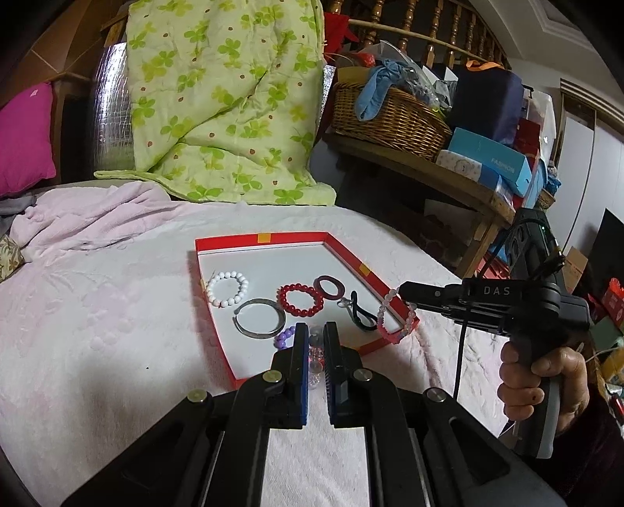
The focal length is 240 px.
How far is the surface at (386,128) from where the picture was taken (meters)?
0.674 m.

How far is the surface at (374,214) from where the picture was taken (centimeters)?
117.5 cm.

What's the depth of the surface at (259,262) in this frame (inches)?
15.3 in.

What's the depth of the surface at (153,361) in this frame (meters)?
0.202 m.

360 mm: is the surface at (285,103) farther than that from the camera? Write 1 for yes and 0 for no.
1

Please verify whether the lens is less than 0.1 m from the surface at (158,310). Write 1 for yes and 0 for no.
0

